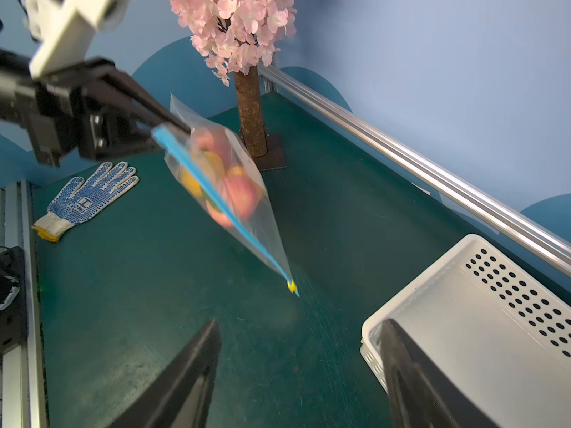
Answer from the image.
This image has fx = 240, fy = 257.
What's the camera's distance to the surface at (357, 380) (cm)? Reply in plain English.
The camera is separated from the surface at (357, 380) by 35.1 centimeters.
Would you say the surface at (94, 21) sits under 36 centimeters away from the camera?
yes
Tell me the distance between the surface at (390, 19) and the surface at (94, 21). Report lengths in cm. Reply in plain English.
Measured in 3D, the distance from the surface at (390, 19) to the surface at (94, 21) is 48.5 centimeters.
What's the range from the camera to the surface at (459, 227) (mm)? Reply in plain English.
Looking through the camera, the surface at (459, 227) is about 484 millimeters away.
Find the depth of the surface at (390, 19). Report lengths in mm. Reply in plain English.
The distance between the lens and the surface at (390, 19) is 439 millimeters.
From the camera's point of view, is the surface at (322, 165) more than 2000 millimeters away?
no
